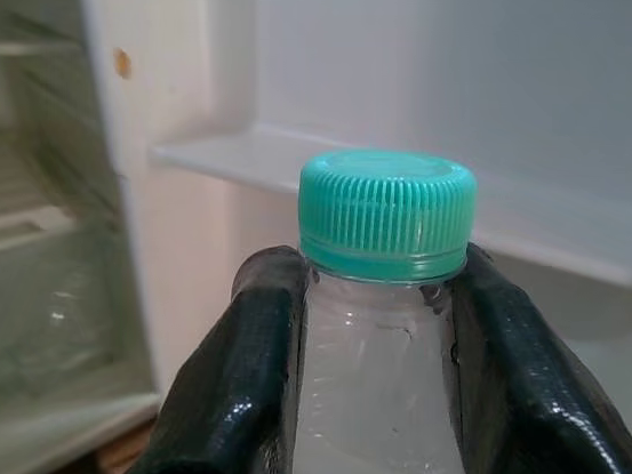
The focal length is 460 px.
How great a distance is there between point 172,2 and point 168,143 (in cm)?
8.5

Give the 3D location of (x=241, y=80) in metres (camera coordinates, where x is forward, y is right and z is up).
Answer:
(0.311, -0.049, 0.104)

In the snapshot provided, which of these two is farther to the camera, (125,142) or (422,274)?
(125,142)

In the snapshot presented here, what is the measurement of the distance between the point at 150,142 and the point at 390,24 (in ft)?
0.54

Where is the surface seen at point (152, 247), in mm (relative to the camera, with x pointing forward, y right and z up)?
(345, -120, -8)

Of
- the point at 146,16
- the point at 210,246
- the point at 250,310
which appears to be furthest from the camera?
the point at 210,246

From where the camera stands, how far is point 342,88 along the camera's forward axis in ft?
0.92

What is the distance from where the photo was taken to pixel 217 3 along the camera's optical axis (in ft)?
0.97

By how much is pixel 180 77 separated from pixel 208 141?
0.04 m

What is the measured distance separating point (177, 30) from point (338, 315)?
267 millimetres

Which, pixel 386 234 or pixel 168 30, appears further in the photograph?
pixel 168 30

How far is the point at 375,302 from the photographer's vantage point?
83mm

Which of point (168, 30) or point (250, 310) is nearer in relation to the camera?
point (250, 310)

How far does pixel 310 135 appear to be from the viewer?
1.001ft

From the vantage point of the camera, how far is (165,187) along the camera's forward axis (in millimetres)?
329

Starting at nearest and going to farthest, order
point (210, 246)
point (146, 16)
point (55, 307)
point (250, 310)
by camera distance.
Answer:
1. point (250, 310)
2. point (146, 16)
3. point (210, 246)
4. point (55, 307)

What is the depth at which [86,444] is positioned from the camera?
543 mm

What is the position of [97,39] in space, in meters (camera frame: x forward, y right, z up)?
(0.264, -0.122, 0.111)

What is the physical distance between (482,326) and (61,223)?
0.52 metres

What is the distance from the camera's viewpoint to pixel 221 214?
14.86 inches

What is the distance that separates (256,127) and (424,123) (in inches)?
4.62

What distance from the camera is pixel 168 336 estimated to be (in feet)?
1.30

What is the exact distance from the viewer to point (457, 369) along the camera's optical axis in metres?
0.08
